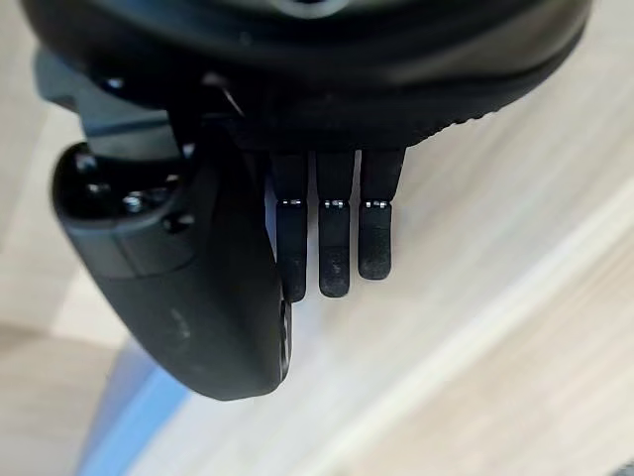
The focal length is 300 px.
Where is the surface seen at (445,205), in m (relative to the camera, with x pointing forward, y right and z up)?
(0.126, 0.052, 0.015)

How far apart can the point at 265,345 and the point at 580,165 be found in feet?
0.398

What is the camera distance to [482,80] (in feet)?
0.173

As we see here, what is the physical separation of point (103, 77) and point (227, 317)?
0.048m

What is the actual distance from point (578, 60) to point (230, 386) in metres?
0.143

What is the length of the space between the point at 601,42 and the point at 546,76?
2.30 inches

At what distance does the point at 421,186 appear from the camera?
12.8 cm

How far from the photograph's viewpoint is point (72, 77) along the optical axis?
48mm

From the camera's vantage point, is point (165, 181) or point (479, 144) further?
point (479, 144)

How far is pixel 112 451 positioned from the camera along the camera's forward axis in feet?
0.731

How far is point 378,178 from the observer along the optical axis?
12.7 centimetres

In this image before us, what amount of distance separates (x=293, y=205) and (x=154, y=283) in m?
0.089

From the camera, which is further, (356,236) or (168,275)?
(356,236)

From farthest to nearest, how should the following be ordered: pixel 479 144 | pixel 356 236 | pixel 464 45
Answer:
1. pixel 356 236
2. pixel 479 144
3. pixel 464 45

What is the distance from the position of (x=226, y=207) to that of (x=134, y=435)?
254mm

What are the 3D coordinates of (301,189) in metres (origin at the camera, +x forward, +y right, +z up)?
(0.136, -0.009, 0.023)

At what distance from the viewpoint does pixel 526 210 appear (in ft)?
0.379

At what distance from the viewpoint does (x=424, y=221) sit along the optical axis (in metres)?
0.132

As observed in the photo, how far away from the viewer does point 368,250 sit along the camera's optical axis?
0.136m

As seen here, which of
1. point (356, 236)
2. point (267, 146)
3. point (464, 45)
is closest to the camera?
point (464, 45)

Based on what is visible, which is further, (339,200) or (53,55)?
(339,200)

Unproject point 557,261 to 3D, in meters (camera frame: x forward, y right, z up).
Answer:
(0.122, 0.096, -0.009)

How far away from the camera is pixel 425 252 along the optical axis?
0.445 feet
